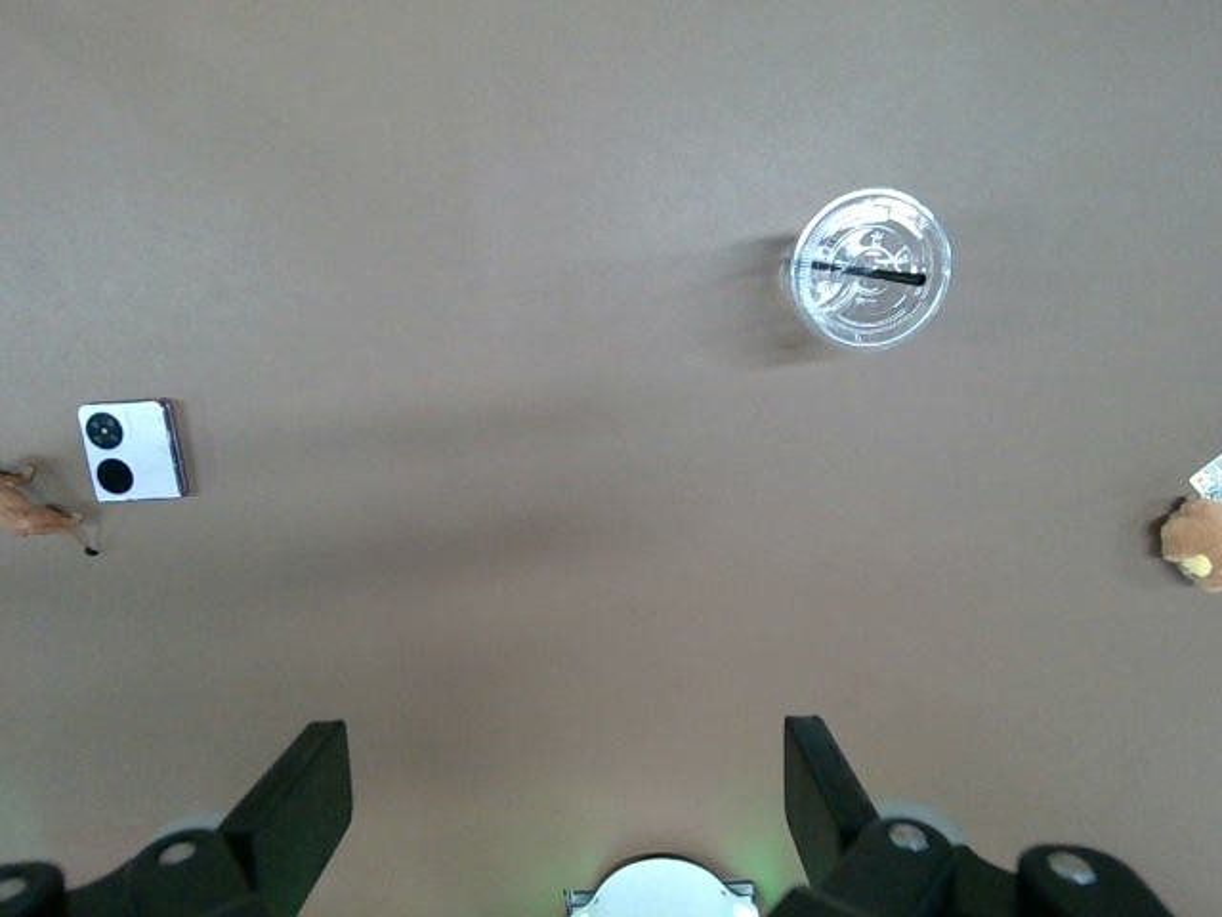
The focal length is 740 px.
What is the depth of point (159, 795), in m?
0.724
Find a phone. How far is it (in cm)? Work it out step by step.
Pixel: (134, 453)
Opposite edges: (124, 401), (141, 499)
Size in the image = sqrt((141 - 124)^2 + (499 - 401)^2) = 99 px
Physical size ≈ 8.5 cm
Distance = focal length * physical size / size in the image = 740 * 8.5 / 99 = 63.5 cm
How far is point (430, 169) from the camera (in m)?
0.580
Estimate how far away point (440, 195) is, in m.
0.585
